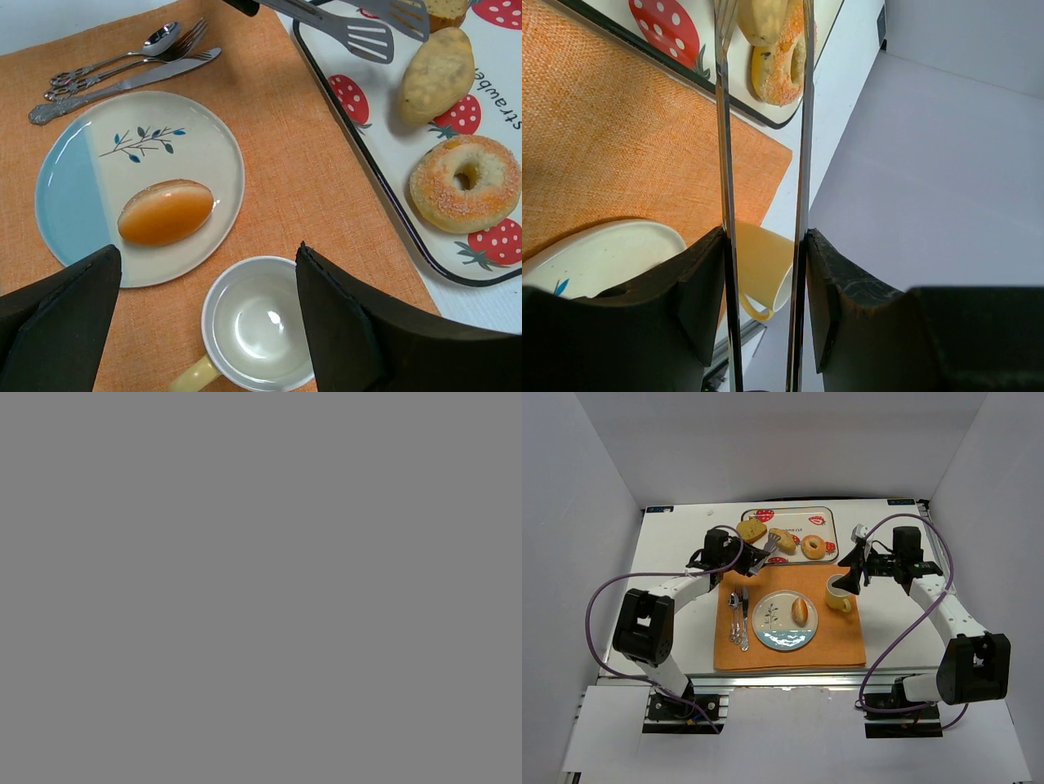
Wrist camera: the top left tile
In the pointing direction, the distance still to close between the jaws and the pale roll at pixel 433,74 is 0.241 meters.
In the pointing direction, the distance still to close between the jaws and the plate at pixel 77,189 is 0.168 meters.
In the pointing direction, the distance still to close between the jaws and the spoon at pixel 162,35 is 0.336 meters.
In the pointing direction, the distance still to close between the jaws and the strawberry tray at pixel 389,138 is 0.213 meters.
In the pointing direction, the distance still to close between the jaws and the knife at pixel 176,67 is 0.308 meters.
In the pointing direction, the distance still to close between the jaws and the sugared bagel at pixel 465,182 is 0.156 meters.
